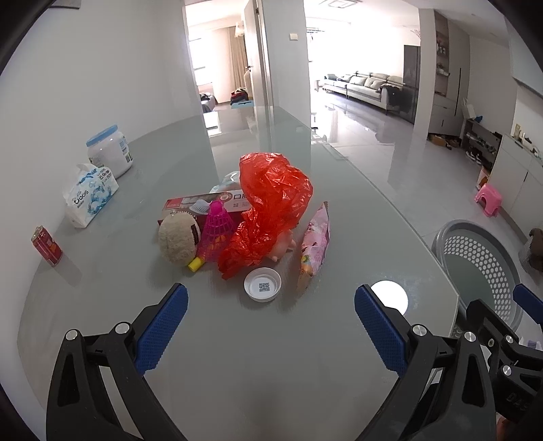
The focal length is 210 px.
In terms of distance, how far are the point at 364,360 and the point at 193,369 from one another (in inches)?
6.69

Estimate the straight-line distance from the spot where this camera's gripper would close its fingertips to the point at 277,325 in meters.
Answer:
0.094

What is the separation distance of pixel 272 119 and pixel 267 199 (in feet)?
2.048

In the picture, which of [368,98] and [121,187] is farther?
[368,98]

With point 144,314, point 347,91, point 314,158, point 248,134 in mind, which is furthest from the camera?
point 347,91

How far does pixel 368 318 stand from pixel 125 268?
32.9 cm

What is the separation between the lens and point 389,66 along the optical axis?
3181mm

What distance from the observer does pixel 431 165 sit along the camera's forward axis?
6.190ft

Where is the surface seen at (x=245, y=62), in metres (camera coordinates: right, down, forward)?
(-0.708, -4.443, 4.276)

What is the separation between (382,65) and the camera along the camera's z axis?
131.88 inches

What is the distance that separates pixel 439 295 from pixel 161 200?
0.503 m

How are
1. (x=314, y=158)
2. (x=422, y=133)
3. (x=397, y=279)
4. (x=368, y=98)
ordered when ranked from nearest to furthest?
(x=397, y=279) < (x=314, y=158) < (x=422, y=133) < (x=368, y=98)

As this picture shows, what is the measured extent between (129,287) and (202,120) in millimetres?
883

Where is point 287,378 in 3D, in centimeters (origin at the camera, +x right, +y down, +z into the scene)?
(1.5, 14.0, 15.6)

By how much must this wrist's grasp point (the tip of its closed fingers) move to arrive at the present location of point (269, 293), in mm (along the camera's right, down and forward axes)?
(-3, 38, 92)

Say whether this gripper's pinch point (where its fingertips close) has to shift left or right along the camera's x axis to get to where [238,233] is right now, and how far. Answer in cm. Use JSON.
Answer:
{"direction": "left", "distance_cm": 3.6}

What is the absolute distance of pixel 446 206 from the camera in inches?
53.91

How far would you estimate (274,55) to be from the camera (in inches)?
61.99

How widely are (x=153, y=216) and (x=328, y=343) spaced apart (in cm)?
35.5

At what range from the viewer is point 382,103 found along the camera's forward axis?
11.105 ft

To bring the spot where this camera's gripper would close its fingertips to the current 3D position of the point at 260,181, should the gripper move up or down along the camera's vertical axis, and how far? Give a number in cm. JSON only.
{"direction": "up", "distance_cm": 8.3}

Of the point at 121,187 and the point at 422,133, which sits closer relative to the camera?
the point at 121,187

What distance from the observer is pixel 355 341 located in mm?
174

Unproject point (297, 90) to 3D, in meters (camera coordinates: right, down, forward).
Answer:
(0.277, -1.478, 1.887)

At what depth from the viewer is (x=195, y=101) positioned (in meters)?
1.826

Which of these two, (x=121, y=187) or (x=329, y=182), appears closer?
(x=329, y=182)

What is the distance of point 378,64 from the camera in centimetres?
348.3
